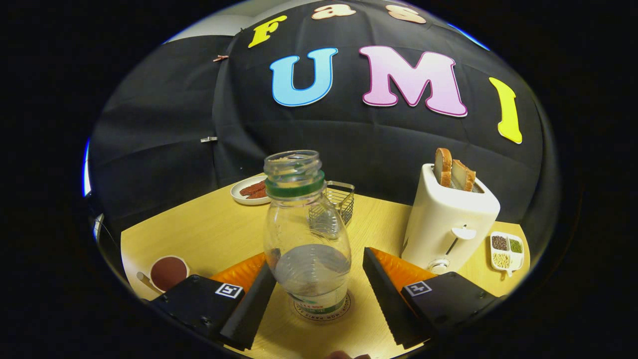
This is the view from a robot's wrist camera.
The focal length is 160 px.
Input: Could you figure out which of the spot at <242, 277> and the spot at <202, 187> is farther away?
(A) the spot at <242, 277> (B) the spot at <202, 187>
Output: B
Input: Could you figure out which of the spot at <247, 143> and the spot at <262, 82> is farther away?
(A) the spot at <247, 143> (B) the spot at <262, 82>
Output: A
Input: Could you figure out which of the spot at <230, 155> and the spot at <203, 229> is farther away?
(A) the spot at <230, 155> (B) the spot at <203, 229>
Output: A
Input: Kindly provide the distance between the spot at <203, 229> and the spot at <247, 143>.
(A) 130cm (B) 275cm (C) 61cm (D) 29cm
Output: C
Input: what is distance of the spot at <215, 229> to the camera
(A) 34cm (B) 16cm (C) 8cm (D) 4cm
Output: A
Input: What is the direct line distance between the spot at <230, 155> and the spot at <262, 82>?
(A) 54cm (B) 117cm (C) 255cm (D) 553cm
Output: A
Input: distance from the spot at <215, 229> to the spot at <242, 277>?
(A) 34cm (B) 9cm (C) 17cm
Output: A
